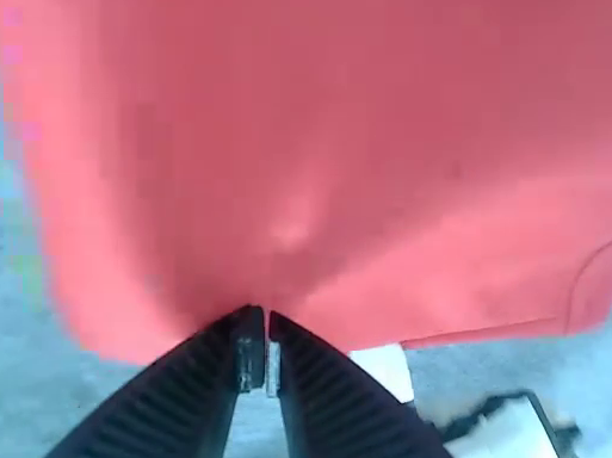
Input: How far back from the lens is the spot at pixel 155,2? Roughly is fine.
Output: Approximately 10 centimetres.
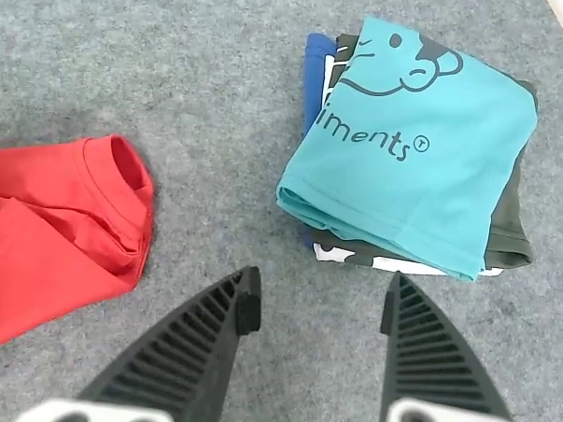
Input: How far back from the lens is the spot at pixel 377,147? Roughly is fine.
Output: Approximately 29 centimetres.
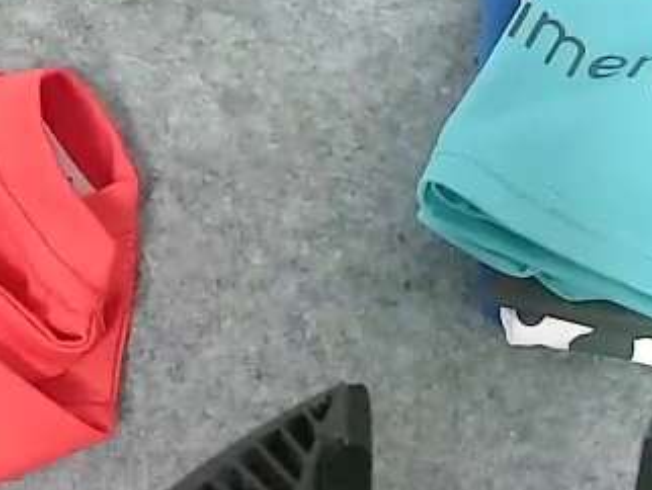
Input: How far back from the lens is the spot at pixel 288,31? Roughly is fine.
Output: Approximately 32 centimetres.
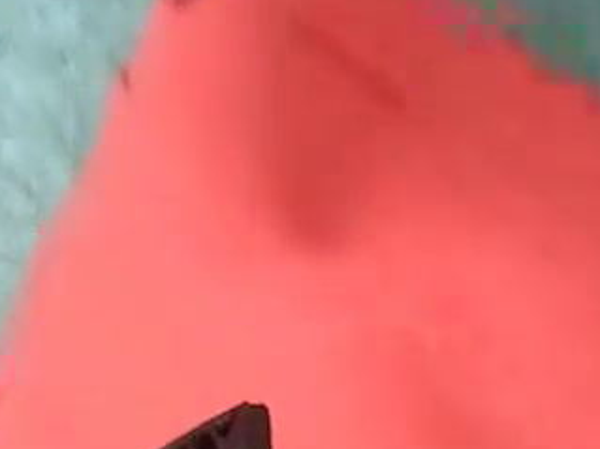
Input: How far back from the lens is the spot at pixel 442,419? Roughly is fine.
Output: Approximately 18 centimetres.
